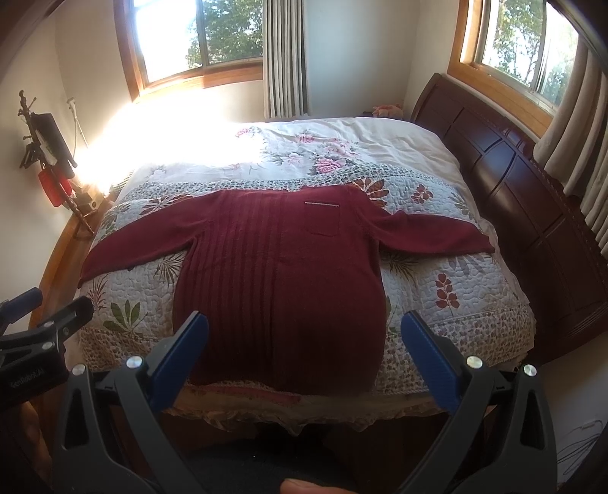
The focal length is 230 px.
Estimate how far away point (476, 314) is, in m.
0.436
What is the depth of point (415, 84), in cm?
150.7
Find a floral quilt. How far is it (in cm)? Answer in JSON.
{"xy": [469, 299], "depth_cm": 45.8}
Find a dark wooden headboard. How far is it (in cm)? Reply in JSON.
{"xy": [469, 129], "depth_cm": 93.3}
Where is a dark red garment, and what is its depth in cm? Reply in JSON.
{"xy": [281, 269], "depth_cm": 46.1}
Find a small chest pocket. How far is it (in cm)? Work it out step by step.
Position in the image: (322, 217)
Edge pixels: (304, 218), (339, 220)
Apparent size = sqrt((339 - 304)^2 + (220 - 218)^2) = 35 px
Real size: about 8.5 cm
Distance = focal length * real size / apparent size = 230 * 8.5 / 35 = 55.9 cm
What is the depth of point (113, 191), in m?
1.912
